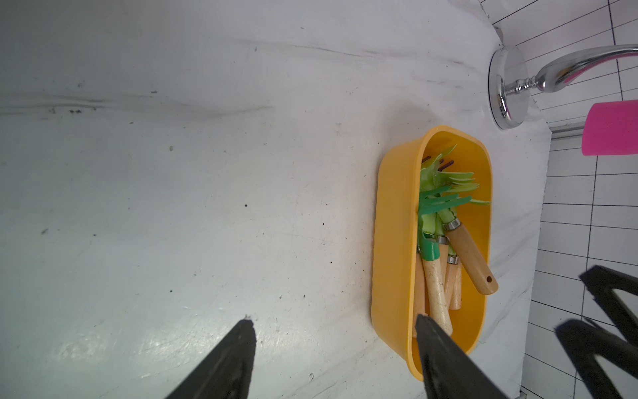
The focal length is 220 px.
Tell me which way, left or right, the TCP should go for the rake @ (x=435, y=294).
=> The answer is right.
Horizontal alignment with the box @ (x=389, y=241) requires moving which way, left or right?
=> My answer: right.
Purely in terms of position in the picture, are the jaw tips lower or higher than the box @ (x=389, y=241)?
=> In the picture, the jaw tips appear lower than the box @ (x=389, y=241).
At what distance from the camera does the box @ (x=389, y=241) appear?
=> It's roughly 0.239 m from the lens.
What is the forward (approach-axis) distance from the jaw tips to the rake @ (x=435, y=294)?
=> 0.120 m from the fingertips.
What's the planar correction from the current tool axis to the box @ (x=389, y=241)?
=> To line the gripper up with the box @ (x=389, y=241) in its own frame, it should move 0.067 m to the right and 0.057 m down.
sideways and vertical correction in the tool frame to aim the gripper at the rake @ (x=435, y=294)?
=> It's 0.124 m to the right and 0.117 m down.
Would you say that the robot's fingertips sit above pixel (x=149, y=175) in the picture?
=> No.
